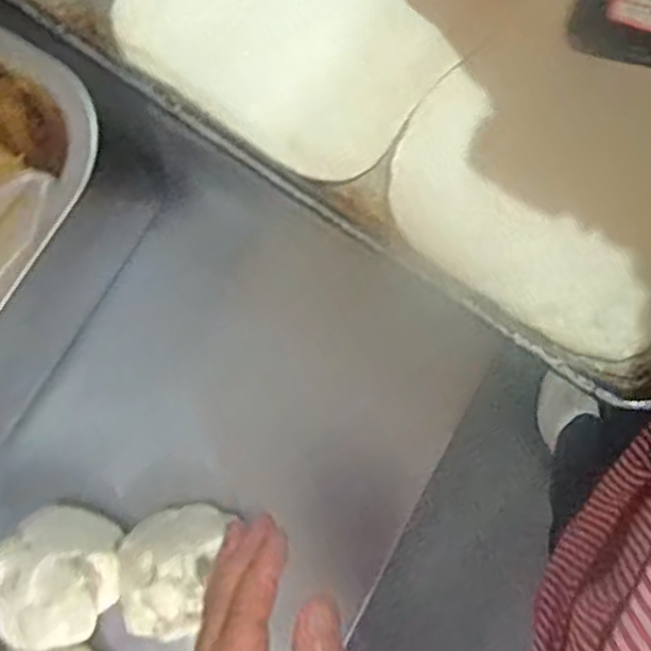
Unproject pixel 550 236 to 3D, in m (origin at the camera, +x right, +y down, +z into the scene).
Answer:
(0.127, -0.049, 0.399)

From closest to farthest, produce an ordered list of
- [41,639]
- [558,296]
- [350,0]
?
[558,296] → [350,0] → [41,639]

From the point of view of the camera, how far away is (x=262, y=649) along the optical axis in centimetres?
35.3

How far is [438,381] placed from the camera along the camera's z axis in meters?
0.60

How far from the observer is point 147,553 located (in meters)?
0.49

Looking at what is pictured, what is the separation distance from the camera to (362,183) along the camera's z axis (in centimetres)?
42.4

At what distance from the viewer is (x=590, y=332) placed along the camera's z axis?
397mm

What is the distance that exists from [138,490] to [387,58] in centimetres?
31.8

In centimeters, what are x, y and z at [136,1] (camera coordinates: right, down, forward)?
(-11.0, -19.2, 43.4)

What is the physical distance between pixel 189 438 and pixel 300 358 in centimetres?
8.9

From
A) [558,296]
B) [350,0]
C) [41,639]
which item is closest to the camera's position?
[558,296]

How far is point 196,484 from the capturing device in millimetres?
531

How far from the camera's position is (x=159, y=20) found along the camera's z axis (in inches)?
17.26

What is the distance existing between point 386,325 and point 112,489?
0.689ft

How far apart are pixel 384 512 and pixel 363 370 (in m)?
0.10

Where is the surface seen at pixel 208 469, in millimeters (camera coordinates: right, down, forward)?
(-67, 85, 531)

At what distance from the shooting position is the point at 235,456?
537 mm

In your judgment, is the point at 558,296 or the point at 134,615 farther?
the point at 134,615

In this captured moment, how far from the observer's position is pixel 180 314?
537 mm

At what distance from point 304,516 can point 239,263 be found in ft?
0.58

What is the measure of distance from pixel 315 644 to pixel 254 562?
0.05 m
